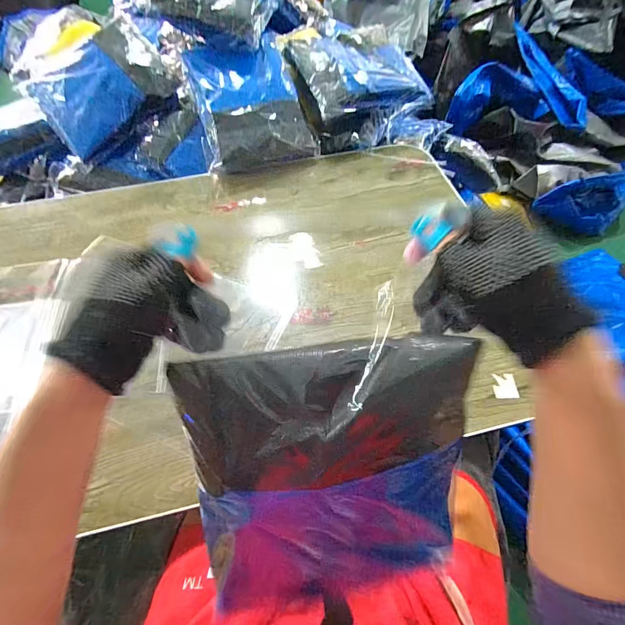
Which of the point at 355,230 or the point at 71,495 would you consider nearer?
the point at 71,495

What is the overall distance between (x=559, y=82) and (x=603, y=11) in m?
0.300

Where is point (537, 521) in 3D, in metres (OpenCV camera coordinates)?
(0.157, 0.145, 0.253)

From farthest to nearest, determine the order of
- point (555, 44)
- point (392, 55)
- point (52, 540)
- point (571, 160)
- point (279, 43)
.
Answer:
point (555, 44)
point (571, 160)
point (392, 55)
point (279, 43)
point (52, 540)

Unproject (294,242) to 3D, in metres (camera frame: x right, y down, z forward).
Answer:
(-0.032, -0.121, 0.627)

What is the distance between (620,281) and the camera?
1.047 m

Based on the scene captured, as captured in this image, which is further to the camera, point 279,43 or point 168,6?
point 279,43

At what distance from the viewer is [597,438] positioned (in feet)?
0.675

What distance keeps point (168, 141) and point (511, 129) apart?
114.0 centimetres

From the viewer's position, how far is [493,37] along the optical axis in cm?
138.5

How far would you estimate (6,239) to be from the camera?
67.5 centimetres

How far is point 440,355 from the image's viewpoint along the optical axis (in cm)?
23.3

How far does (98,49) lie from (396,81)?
625mm

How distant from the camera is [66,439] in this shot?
22.5cm

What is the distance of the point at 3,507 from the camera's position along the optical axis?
220mm

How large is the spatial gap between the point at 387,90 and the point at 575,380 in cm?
71.4

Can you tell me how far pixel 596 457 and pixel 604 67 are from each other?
1745 mm

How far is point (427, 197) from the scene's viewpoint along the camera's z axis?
672mm

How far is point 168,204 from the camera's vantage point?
68.5cm

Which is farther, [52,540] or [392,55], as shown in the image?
[392,55]

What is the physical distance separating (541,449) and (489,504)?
0.259 metres

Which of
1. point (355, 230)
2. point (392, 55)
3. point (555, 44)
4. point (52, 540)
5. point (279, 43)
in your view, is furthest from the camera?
point (555, 44)

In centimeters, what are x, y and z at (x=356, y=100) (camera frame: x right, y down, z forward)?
(8.7, -41.9, 71.7)
